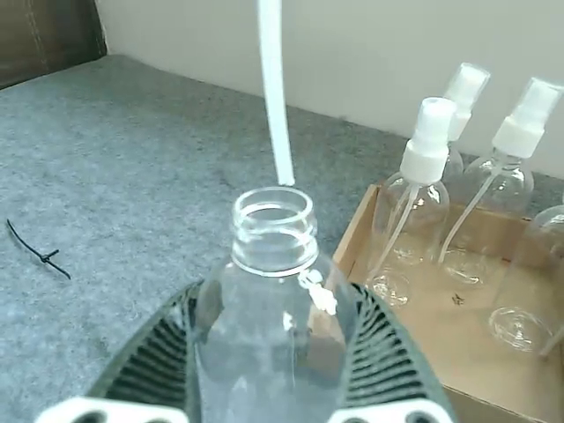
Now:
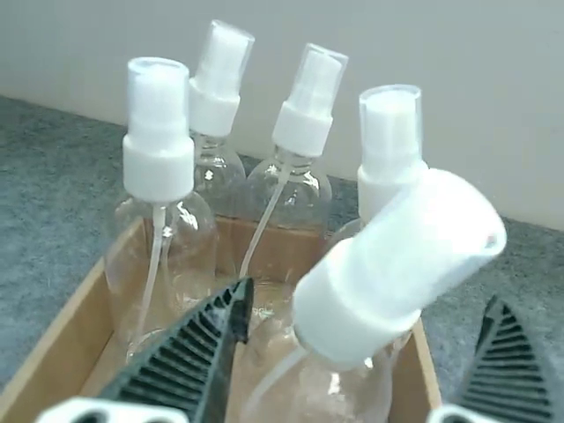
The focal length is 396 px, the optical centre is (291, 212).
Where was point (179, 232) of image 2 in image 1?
[426, 203]
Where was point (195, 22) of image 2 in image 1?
[406, 38]
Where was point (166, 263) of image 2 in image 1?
[411, 222]
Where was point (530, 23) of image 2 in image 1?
out of view
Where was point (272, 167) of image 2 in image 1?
[488, 163]
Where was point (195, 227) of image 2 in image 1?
[437, 202]
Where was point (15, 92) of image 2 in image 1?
[256, 95]
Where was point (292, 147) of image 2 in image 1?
[507, 150]
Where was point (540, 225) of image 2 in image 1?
out of view
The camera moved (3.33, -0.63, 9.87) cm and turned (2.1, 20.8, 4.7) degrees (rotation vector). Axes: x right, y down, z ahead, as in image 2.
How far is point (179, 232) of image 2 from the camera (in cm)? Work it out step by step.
Same point in image 1: (426, 203)
Lens distortion: small
With the camera's turn undone = (426, 203) rotated by (-2.1, -20.8, -4.7) degrees = (277, 213)
Parallax in x = 277 − 179 = 98 px
Pixels from centre = 277 − 291 = -14 px
Depth = (focal length × move right − pixels from centre × move ahead) ÷ parallax = (396 × 3.33 − (-14) × 9.87) ÷ 98 = (1318.68 − (-138.18)) ÷ 98 = 1456.86 ÷ 98 = 14.9 cm
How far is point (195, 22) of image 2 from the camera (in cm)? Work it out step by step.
Same point in image 1: (406, 38)
Lens distortion: small
With the camera's turn undone = (406, 38) rotated by (-2.1, -20.8, -4.7) degrees = (245, 57)
Parallax in x = 245 − 195 = 50 px
Pixels from centre = 245 − 291 = -46 px
Depth = (focal length × move right − pixels from centre × move ahead) ÷ parallax = (396 × 3.33 − (-46) × 9.87) ÷ 50 = (1318.68 − (-454.02)) ÷ 50 = 1772.7 ÷ 50 = 35.5 cm
